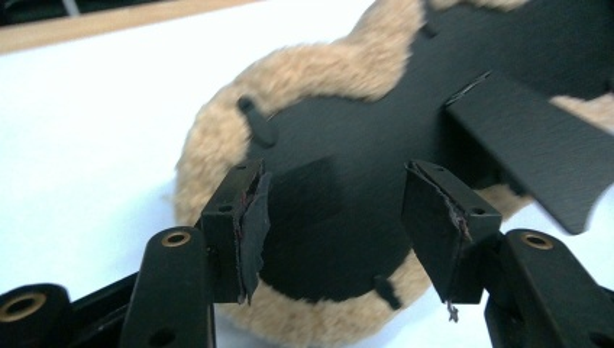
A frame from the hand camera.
distance camera the point at (73, 276)
Answer: 15.4 cm.
What's the camera depth reading for the point at (257, 135)?
Answer: 13.0 cm.
Next, the distance between the point at (112, 142) and the point at (257, 135).
Answer: 14.0 cm.
Judging from the image, how far is the point at (422, 334) from the point at (306, 270)?
Answer: 7.0 cm.
What depth would a depth sensor at the camera report for the point at (422, 334)?
Answer: 15.5 cm.
Say the depth of the point at (306, 270).
Answer: 14.0 cm.
Depth check: which is nearer the camera, the point at (503, 325) or the point at (70, 103)?
Answer: The point at (503, 325).
